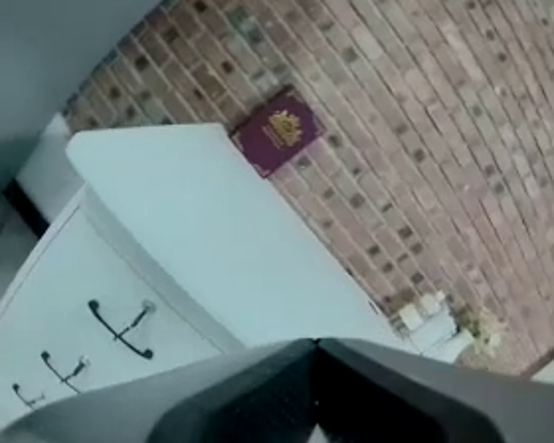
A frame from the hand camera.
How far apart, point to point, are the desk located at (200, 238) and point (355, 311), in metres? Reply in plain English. As the crow flies, the desk located at (200, 238) to point (355, 311) is 0.508 metres.
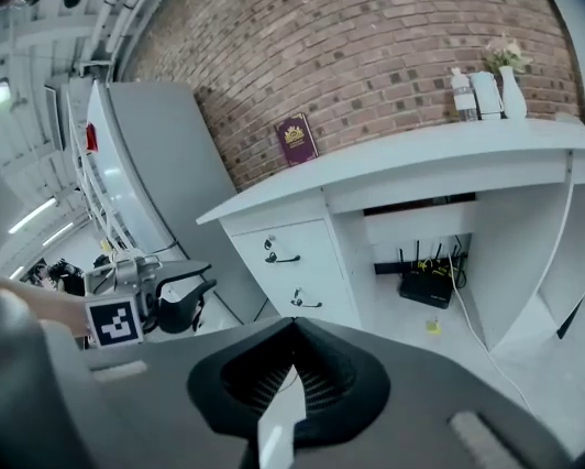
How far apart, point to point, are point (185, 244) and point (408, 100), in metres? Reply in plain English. As the crow flies, point (185, 244) to point (408, 100) is 1.136 metres.
